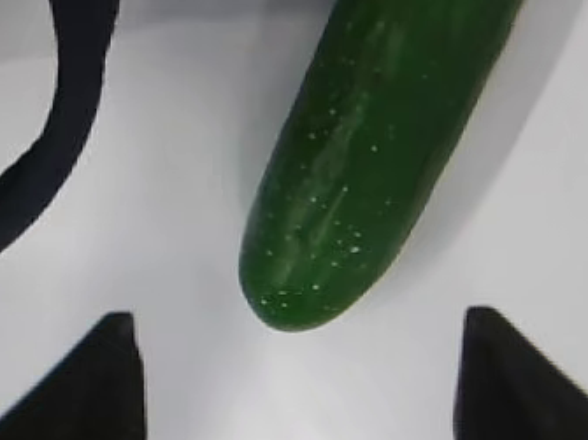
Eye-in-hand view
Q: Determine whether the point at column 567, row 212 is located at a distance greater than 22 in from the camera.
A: no
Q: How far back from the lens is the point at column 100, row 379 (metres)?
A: 0.096 m
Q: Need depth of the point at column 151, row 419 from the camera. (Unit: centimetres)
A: 32.4 cm
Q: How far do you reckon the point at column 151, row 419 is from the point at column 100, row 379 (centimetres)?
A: 23.7 cm
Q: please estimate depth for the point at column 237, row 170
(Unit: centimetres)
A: 29.0 cm
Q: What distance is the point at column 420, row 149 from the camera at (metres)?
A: 0.230 m
